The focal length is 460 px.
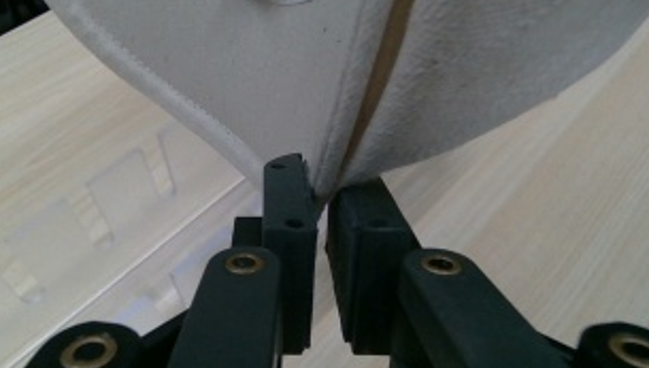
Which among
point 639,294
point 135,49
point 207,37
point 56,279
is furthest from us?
point 639,294

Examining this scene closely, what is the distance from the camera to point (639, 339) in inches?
2.52

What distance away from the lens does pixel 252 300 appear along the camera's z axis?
6.6 centimetres

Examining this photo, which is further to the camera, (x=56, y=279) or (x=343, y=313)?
(x=56, y=279)

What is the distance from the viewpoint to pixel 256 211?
25.9cm

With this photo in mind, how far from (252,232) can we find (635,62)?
0.342 m

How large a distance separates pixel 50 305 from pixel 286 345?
0.180 m

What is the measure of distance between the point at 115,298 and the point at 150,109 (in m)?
0.145

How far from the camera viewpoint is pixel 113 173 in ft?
0.673

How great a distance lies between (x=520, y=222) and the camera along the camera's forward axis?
0.837 ft

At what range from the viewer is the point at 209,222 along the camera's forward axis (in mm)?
256

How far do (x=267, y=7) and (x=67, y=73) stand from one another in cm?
29.7

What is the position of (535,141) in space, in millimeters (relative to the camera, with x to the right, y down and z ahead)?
(126, -25, 290)

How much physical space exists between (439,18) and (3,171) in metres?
0.314

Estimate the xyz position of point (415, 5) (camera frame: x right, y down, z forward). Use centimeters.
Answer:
(1.4, -2.8, 7.3)

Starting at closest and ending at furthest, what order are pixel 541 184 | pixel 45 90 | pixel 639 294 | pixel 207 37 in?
pixel 207 37
pixel 639 294
pixel 541 184
pixel 45 90

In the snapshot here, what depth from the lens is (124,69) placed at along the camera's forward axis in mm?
184

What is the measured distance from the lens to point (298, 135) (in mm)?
133

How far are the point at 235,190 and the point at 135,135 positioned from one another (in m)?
0.091

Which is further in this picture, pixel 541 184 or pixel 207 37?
pixel 541 184

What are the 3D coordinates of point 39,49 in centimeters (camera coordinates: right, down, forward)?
(-23.9, -11.2, 36.8)

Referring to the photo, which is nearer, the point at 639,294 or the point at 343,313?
the point at 343,313

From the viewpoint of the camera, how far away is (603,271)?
0.778 ft
